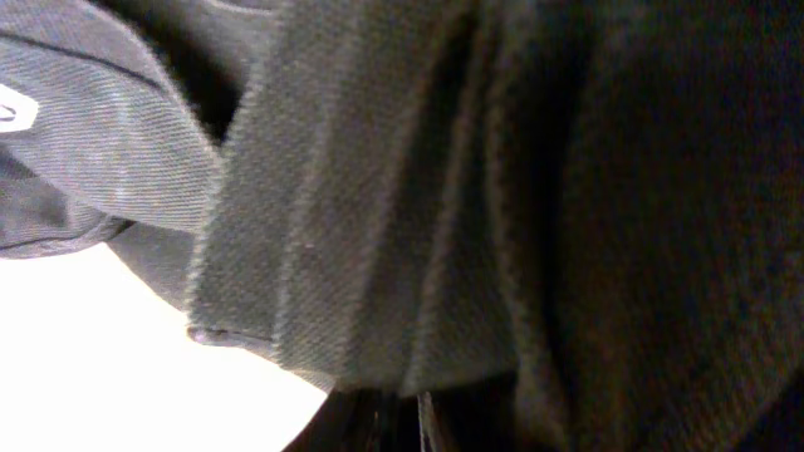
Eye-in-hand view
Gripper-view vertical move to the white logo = Up
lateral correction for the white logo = Left
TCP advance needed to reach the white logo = 2.3 cm
